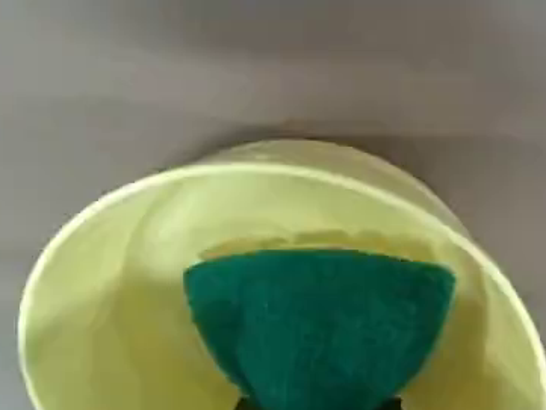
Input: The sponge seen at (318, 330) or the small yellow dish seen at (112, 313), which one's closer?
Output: The sponge is closer.
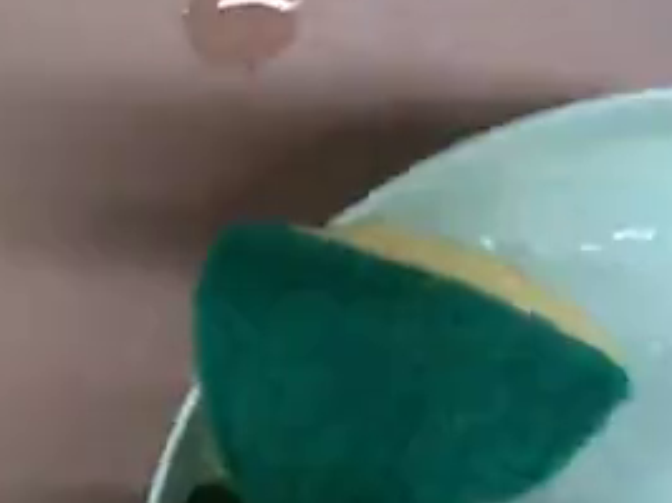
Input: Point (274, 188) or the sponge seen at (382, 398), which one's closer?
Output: The sponge seen at (382, 398) is closer.
